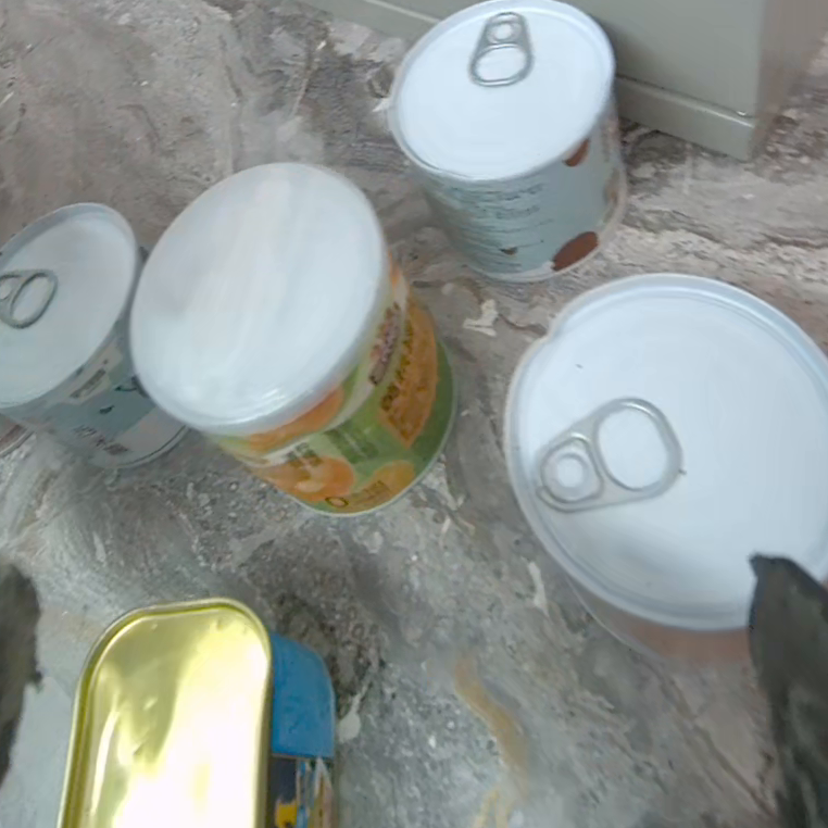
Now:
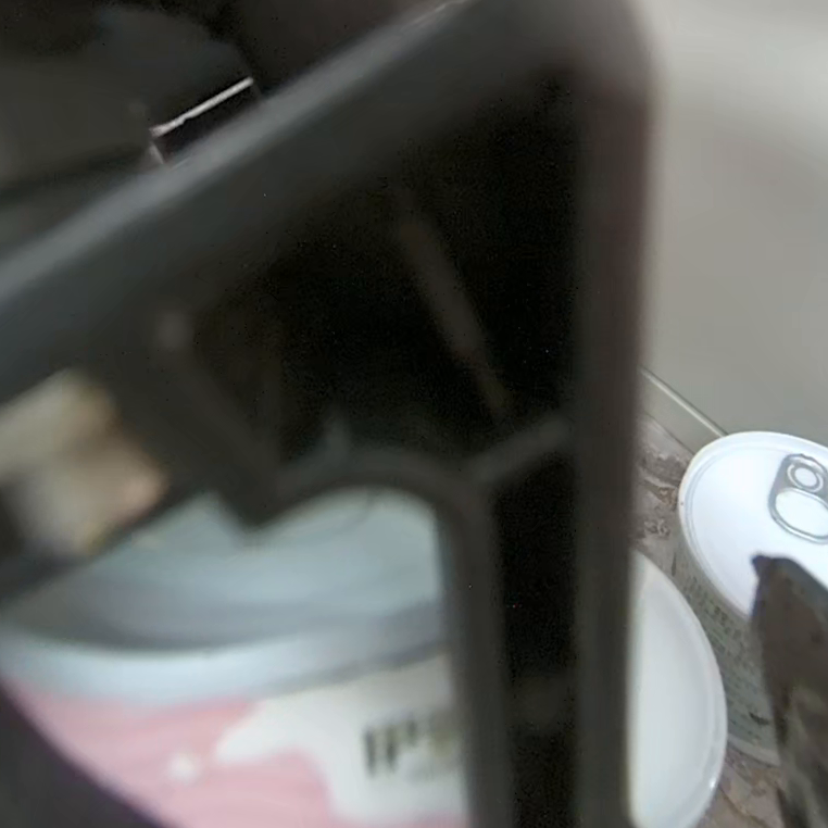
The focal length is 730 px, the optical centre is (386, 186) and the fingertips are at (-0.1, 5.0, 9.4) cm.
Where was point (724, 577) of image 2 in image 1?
[430, 150]
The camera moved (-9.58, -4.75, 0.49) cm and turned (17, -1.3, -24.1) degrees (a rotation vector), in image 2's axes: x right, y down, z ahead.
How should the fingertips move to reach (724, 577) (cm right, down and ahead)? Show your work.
Same point in image 1: (430, 150)
Lens distortion: small
With the camera's turn undone = (430, 150) rotated by (-17, 1.3, 24.1) degrees = (413, 390)
Parallax in x = 413 - 724 = -311 px
Pixels from centre = 413 - 386 = 27 px
Depth = (focal length · move right - pixels from centre · move ahead) / parallax = (730 · (-9.58) - 27 · 0.49) / (-311) = (-6993.4 - 13.23) / (-311) = -7006.63 / (-311) = 22.5 cm
Right of the camera ≈ 10.5 cm
Down from the camera ≈ 11.3 cm
From the fingertips = (right, down, depth) - fingertips = (10.5, 11.3, 22.5) - (-0.1, 5.0, 9.4) = (10.6, 6.3, 13.1) cm
Between the fingers? no
